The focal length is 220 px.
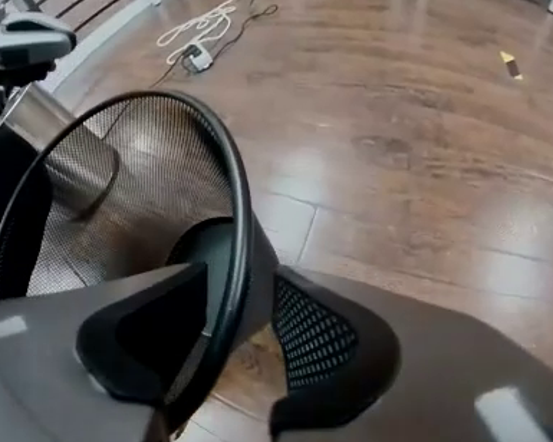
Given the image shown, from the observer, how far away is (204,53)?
511 mm

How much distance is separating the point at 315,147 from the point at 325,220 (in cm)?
14.0

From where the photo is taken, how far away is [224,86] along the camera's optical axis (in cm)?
48.9

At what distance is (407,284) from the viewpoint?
0.299 meters

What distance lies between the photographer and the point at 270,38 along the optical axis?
21.02 inches

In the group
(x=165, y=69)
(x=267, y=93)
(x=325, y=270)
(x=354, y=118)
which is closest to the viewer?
(x=325, y=270)

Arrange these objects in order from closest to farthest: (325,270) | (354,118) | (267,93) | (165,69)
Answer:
(325,270) < (354,118) < (267,93) < (165,69)

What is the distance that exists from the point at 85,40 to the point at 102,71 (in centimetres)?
75.3

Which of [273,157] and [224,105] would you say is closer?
[273,157]

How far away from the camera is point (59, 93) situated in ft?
2.572

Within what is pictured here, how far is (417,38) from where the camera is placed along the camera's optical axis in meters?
0.438

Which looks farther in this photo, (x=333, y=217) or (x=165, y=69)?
(x=165, y=69)

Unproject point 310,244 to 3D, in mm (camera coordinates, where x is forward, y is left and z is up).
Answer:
(339, -52, -36)

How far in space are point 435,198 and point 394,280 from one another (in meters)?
0.147

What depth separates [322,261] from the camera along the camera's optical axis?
330 mm

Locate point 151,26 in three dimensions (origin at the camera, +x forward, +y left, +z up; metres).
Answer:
(0.821, 0.734, 1.138)

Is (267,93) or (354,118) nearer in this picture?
(354,118)

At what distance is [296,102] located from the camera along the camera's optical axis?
429mm

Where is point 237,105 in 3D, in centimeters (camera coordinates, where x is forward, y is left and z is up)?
(45.7, 8.8, 27.2)

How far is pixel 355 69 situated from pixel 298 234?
16.44 inches

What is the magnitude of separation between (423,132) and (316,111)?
215mm

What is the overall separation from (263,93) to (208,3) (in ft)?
3.232

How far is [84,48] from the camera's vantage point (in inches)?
34.69
